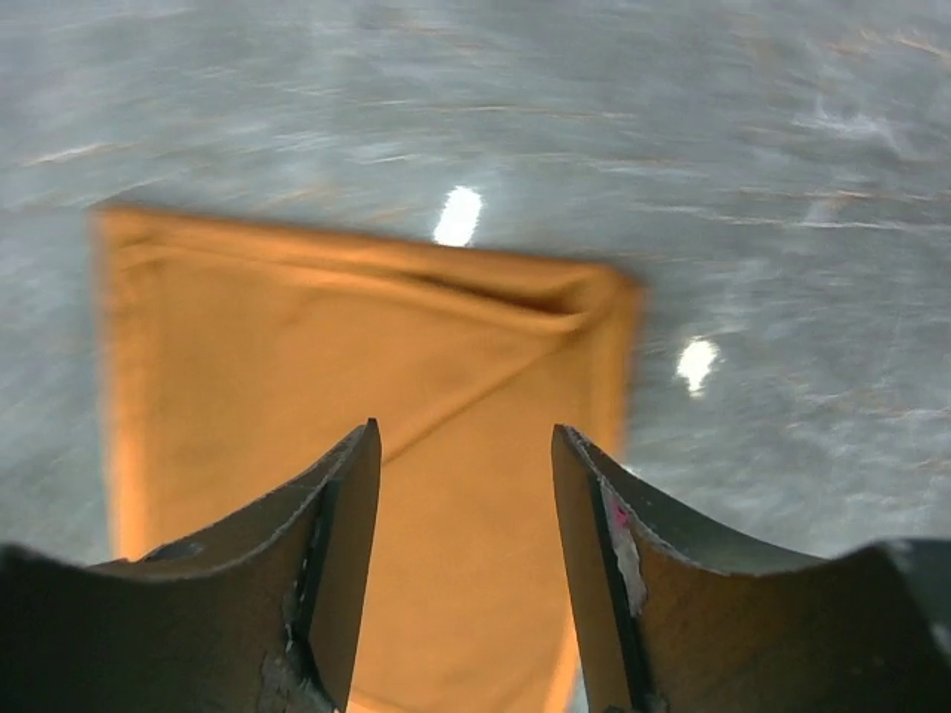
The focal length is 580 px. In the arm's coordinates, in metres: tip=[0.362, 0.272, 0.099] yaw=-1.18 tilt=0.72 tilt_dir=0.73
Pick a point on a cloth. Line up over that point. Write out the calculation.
Cloth: at (259, 340)
Spot straight below the gripper: (527, 370)
Error right in the image ≈ -0.124 m
Error up in the image ≈ 0.007 m
Image right, in the arm's axes = (cos(yaw), sin(yaw)) = (cos(-1.18), sin(-1.18)) = (0.381, -0.925)
Image up, in the arm's axes = (-sin(yaw), cos(yaw)) = (0.925, 0.381)
Move = error right × image right + error up × image up = -0.124 × (0.381, -0.925) + 0.007 × (0.925, 0.381) = (-0.041, 0.117) m
Target = tip + move = (0.362, 0.272) + (-0.041, 0.117) = (0.321, 0.389) m
Length of the move = √((-0.041)² + 0.117²) = 0.124 m
Lined up already (within 0.02 m)? 0.124 ≥ 0.02, so no
